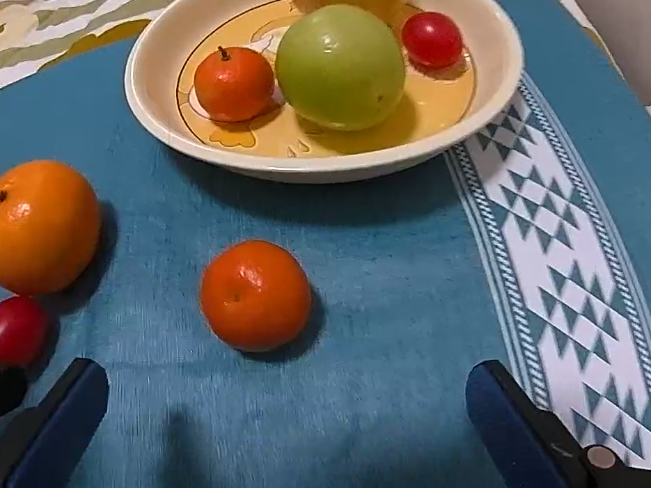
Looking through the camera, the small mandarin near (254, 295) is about 13 cm away.
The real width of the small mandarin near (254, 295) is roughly 4 cm.
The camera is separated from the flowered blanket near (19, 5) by 82 cm.
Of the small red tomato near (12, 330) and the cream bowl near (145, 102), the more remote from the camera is the cream bowl.
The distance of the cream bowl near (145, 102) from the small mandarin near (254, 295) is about 11 cm.
